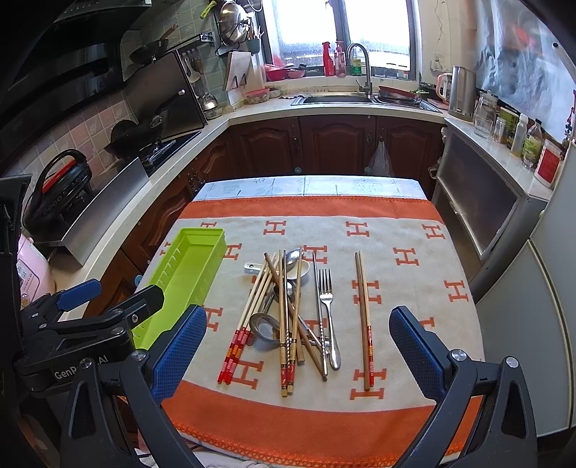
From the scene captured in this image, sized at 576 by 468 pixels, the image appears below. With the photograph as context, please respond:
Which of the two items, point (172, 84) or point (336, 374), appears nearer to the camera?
point (336, 374)

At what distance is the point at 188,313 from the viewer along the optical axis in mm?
97

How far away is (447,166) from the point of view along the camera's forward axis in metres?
0.841

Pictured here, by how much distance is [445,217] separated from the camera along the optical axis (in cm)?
92.9

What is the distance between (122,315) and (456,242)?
1.108 meters

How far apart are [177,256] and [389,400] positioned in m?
0.472

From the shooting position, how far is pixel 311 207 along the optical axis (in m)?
0.507

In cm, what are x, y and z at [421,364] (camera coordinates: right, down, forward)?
(5.3, 5.0, 7.4)

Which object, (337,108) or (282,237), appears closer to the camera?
(282,237)

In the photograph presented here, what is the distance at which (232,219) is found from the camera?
0.516m

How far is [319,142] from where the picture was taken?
3.258ft

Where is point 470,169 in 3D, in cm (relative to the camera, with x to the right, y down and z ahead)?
(69.6, -31.4, 64.7)

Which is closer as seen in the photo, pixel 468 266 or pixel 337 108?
pixel 468 266

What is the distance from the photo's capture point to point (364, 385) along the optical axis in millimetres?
246

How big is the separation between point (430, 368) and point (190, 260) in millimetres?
468

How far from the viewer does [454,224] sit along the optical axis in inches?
32.94

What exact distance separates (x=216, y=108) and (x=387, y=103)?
92.4 cm
